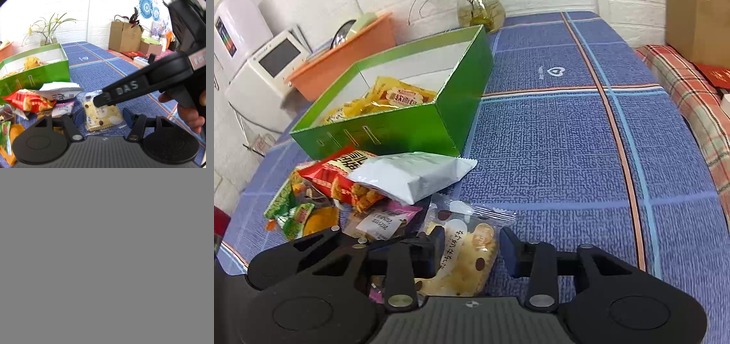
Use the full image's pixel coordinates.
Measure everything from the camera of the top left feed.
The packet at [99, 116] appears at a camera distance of 141 millimetres.
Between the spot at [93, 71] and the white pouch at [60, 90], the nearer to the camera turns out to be the white pouch at [60, 90].
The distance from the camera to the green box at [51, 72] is 183 millimetres.
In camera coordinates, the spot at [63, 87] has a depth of 138 millimetres.
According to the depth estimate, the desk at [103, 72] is 297 millimetres from the camera.
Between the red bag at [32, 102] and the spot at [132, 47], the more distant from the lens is the spot at [132, 47].
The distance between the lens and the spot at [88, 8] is 511 millimetres.
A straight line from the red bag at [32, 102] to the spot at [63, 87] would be 59 millimetres long.
